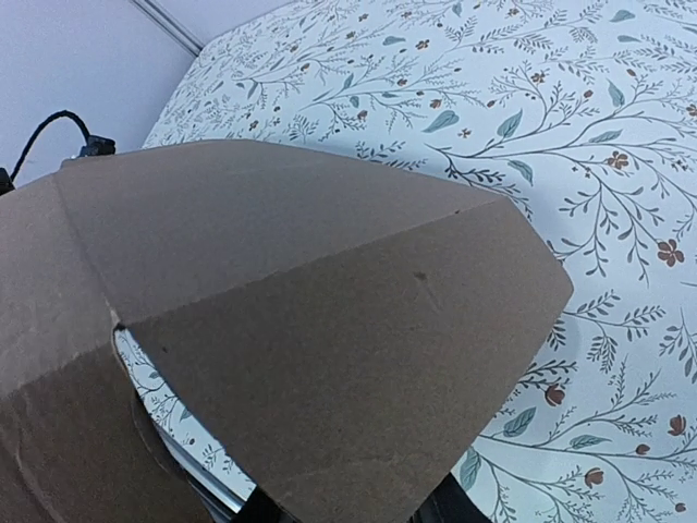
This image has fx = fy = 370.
Depth of the spot at <249, 114> from the viewer (m)?
0.473 m
Depth of the spot at <190, 47> from the viewer (m)?
0.759 m
Depth of the spot at <499, 474> from the viewer (m)?
0.182 m
Depth of the spot at <656, 291> from the viewer (m)?
0.171 m
Depth of the spot at <606, 354> from the viewer (m)?
0.176 m
Depth of the spot at <306, 111> from the viewer (m)?
0.405 m
Estimate the camera's range to the spot at <540, 204>. Report lengths in m.
0.230 m
